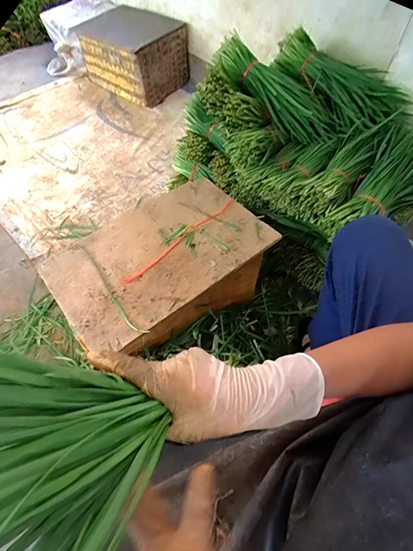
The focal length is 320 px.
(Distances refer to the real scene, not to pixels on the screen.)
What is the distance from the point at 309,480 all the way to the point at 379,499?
112 millimetres

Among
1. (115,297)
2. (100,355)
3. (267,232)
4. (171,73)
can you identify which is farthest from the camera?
(171,73)

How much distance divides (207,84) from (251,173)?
0.887ft

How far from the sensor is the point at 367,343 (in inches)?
13.98

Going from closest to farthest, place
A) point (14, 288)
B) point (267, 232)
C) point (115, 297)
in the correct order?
1. point (115, 297)
2. point (267, 232)
3. point (14, 288)

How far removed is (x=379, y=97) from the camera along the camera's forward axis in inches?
33.52

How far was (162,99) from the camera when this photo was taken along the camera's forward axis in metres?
1.641

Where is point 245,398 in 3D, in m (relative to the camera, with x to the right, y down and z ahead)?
(0.036, 0.111, 0.288)

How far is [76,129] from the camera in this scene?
152.7 cm

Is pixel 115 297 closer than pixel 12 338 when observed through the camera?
Yes

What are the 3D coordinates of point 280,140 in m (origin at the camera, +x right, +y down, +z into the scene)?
(0.205, -0.372, 0.881)

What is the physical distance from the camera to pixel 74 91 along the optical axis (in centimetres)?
170.2

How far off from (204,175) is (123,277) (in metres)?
0.512

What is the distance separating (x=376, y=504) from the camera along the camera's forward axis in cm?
25.3

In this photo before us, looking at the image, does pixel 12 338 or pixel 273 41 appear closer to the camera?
pixel 12 338

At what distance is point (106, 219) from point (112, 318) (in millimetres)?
706

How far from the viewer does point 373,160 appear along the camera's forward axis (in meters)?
0.782

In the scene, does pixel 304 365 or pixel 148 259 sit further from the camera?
pixel 148 259

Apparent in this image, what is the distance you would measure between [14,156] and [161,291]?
1213 millimetres

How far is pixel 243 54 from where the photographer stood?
2.924ft

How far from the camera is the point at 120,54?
4.829 ft

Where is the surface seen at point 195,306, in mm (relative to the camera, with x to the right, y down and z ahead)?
(-30, 83, 852)

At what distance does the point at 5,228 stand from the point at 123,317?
0.869 m
